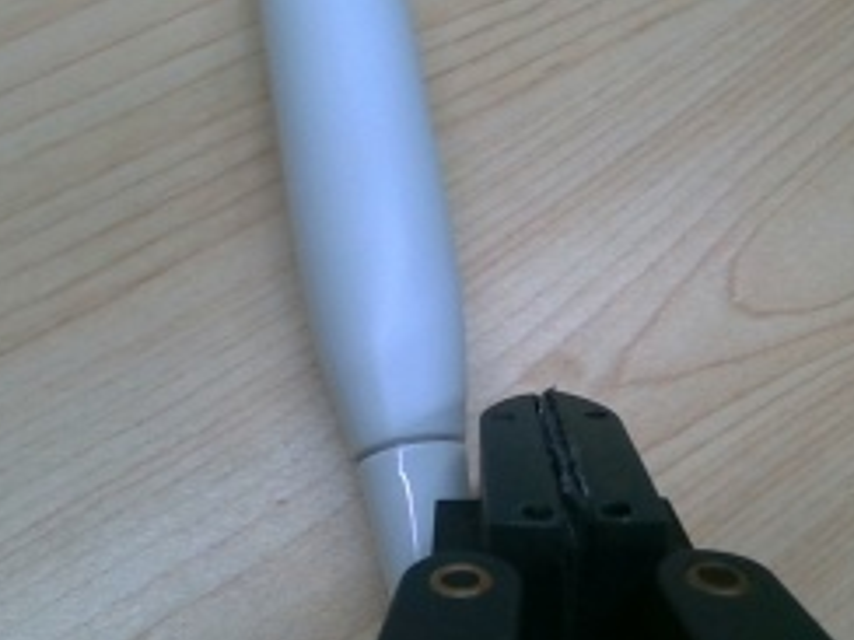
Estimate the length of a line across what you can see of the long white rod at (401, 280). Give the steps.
Real size ≈ 2.3 cm
Edge pixels: (306, 296), (458, 271)
Apparent size = √((458 − 306)² + (296 − 271)²) = 154 px
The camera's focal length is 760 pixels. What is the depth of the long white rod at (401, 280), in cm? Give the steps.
Depth = focal length × real size / apparent size = 760 × 2.3 / 154 = 11.4 cm
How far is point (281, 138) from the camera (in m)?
0.121
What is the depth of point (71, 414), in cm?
11.6
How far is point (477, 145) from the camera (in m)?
0.140
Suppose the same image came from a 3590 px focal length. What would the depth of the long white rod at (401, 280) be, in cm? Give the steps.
Depth = focal length × real size / apparent size = 3590 × 2.3 / 154 = 53.6 cm
